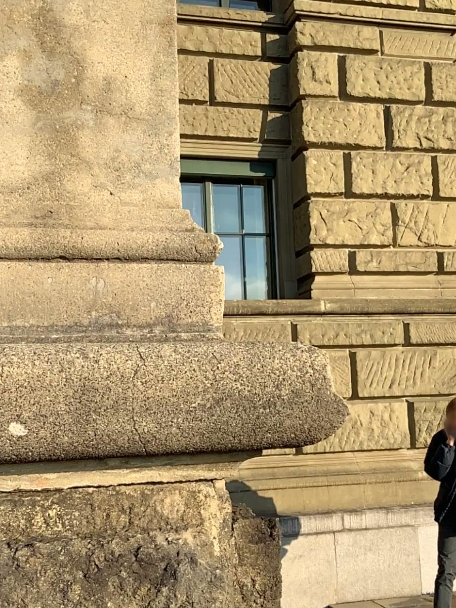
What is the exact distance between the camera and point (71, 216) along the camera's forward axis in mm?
1156

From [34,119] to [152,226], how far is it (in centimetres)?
24

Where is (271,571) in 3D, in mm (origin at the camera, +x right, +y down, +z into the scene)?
(65, 396, 1153)

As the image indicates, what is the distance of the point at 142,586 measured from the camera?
991 mm

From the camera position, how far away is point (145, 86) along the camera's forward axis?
1217 mm

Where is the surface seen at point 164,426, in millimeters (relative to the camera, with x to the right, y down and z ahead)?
(-80, 154, 987)

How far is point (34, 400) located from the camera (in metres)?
0.94

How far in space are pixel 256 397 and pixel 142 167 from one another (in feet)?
1.38

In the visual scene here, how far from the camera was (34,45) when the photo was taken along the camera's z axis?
119cm

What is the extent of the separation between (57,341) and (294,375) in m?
0.32

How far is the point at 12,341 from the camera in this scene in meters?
1.05

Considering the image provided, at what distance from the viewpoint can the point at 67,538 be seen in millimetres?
1020

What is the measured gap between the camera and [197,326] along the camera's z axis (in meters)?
1.14

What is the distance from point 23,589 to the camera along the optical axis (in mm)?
957

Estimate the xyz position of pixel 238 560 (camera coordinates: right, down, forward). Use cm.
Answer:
(2, 37, 114)
